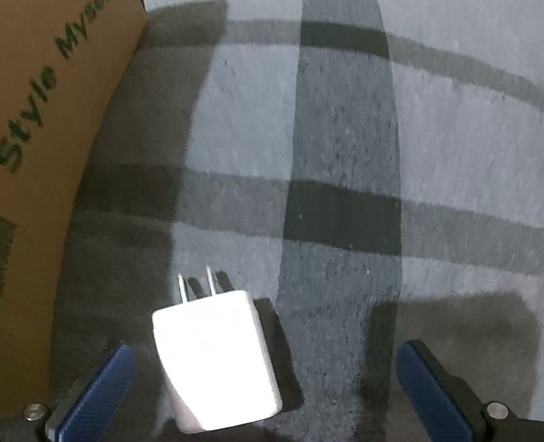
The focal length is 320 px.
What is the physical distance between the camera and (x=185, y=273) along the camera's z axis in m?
0.138

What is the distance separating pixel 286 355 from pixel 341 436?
45 millimetres

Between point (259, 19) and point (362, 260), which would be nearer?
point (362, 260)

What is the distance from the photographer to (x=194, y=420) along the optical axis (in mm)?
102

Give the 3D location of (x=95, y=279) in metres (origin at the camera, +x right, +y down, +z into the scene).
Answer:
(-0.086, 0.027, 0.138)

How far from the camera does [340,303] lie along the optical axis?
132 millimetres

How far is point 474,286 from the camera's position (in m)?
0.129

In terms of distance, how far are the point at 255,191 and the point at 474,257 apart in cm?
11.1

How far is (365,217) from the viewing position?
141 mm

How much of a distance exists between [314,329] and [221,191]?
0.246 ft

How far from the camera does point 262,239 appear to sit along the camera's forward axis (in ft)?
0.462

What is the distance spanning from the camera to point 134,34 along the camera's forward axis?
0.177 metres

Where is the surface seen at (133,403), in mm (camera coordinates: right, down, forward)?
(-64, 82, 119)

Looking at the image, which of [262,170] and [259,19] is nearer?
[262,170]

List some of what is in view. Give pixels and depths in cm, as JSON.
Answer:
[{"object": "charger", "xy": [219, 360], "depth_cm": 11.0}, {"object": "bed", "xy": [455, 108], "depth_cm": 15.6}]

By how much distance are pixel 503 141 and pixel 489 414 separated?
0.156 m

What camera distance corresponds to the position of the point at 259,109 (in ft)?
0.522

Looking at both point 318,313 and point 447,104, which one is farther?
point 447,104
